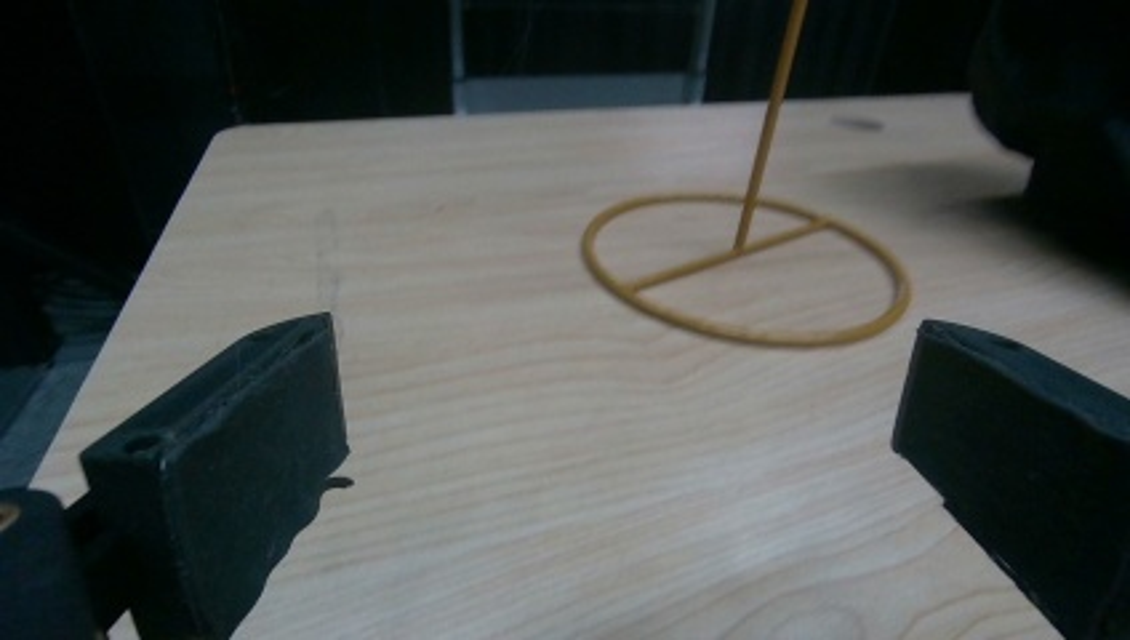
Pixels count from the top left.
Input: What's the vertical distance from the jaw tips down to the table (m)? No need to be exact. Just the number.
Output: 0.07
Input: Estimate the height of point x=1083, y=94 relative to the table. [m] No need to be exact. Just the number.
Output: 0.08
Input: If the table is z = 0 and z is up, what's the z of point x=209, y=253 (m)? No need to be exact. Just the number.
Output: 0.00
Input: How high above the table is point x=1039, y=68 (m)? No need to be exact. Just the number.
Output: 0.09
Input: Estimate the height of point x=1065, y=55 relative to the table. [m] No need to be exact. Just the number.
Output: 0.09
